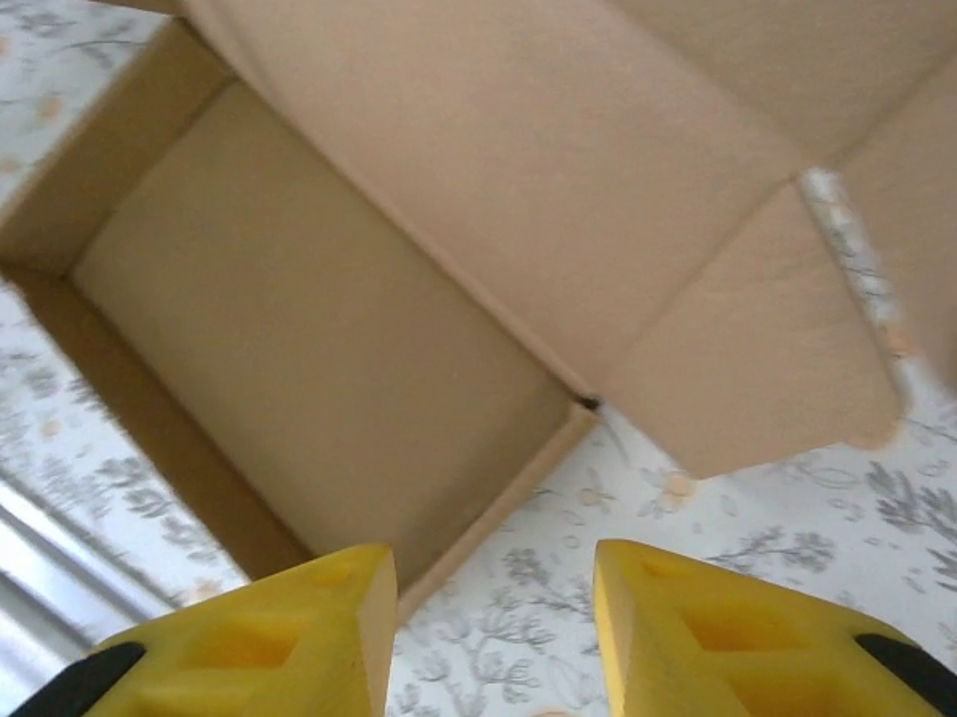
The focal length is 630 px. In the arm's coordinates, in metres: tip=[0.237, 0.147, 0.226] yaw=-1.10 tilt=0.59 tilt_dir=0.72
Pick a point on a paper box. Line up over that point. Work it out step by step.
Paper box: pixel (309, 352)
Going straight down, the gripper lands at: (561, 466)
Gap right in the picture ≈ -0.131 m
Gap up in the picture ≈ 0.059 m
Picture right, in the arm's axes = (cos(yaw), sin(yaw)) = (cos(-1.10), sin(-1.10)) = (0.454, -0.891)
Picture up, in the arm's axes = (-sin(yaw), cos(yaw)) = (0.891, 0.454)
Move = gap right · picture right + gap up · picture up = -0.131 · (0.454, -0.891) + 0.059 · (0.891, 0.454) = (-0.007, 0.144) m
New position = tip + move = (0.237, 0.147) + (-0.007, 0.144) = (0.230, 0.291) m
Length of the move = √((-0.007)² + 0.144²) = 0.144 m
Lined up already (within 0.02 m)? 0.144 ≥ 0.02, so no
